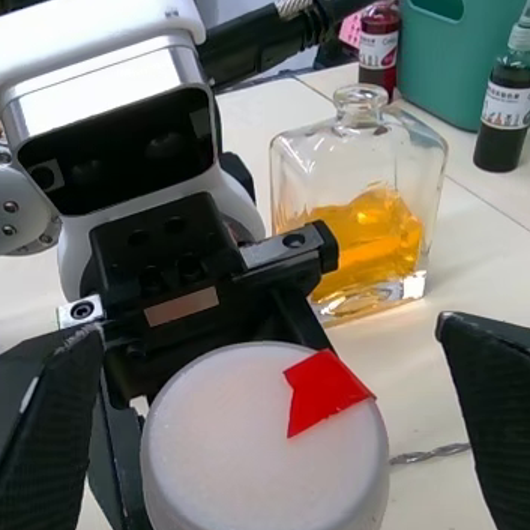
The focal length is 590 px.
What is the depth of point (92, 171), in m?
0.12
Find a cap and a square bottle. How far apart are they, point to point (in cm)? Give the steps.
Cap: pixel (265, 446), depth ≈ 8.2 cm
Square bottle: pixel (362, 224), depth ≈ 34.6 cm
Gap across the image ≈ 9.9 cm
Depth gap = 34.6 - 8.2 = 26.4 cm
Straight-line distance = √(gap across the image² + depth gap²) = √(9.9² + 26.4²) = 28.2 cm
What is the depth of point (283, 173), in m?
0.34
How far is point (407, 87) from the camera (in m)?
0.61
